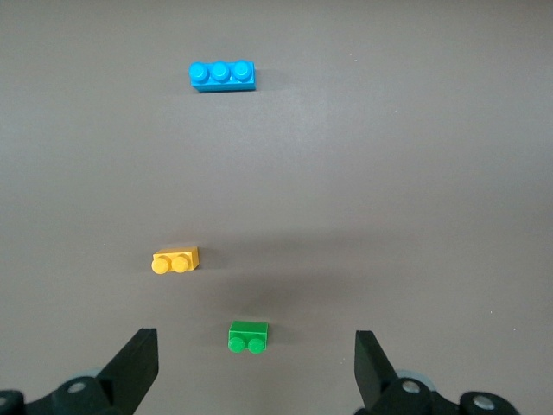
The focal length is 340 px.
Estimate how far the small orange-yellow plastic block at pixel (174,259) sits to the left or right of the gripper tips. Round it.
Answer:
6 inches to the left.
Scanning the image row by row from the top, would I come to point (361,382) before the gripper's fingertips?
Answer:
No.
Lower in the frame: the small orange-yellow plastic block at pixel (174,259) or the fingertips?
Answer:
The fingertips.
